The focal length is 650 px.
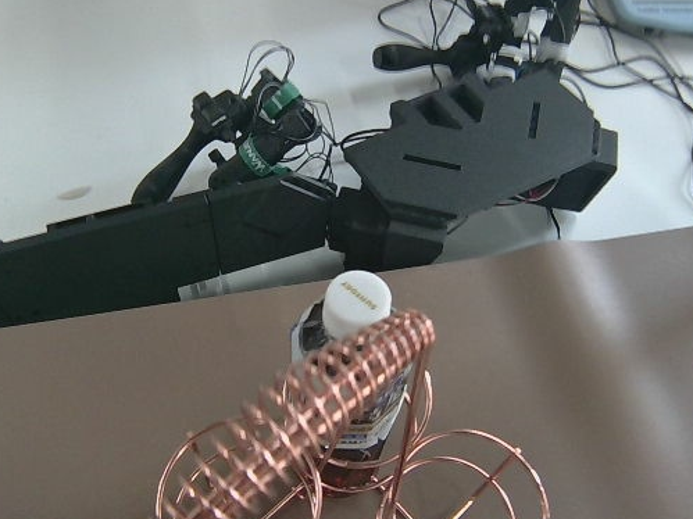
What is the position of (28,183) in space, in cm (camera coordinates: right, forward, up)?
(-34.9, 70.6, 8.3)

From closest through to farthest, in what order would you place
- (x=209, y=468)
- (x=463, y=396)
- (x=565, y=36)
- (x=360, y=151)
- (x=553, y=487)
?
(x=209, y=468)
(x=553, y=487)
(x=463, y=396)
(x=360, y=151)
(x=565, y=36)

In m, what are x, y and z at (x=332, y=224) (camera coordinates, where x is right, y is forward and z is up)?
(-0.013, 0.609, 0.033)

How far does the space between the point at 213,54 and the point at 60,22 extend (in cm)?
20.8

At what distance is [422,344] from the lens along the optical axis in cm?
16.2

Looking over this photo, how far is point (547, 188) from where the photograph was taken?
69.3cm

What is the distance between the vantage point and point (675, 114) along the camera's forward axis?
2.753 feet

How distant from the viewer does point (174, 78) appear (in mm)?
805

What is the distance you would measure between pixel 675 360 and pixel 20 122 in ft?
2.383

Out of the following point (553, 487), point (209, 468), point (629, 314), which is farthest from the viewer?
point (629, 314)

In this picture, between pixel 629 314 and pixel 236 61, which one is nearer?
pixel 629 314

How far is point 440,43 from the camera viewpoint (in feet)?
2.872

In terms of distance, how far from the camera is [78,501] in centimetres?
43.3

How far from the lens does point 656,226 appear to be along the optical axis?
29.10 inches

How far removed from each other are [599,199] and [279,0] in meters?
0.501

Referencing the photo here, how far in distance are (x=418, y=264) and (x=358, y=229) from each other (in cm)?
6.3

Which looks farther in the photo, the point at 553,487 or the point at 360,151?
the point at 360,151

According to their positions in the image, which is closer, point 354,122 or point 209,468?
point 209,468

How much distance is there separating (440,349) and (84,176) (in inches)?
17.66

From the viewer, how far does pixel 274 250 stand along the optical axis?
0.617m

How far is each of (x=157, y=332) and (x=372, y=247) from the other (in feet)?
0.669

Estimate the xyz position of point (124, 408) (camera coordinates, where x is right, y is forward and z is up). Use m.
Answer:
(-0.163, 0.470, -0.110)

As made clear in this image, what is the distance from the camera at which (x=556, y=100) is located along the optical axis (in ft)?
2.124
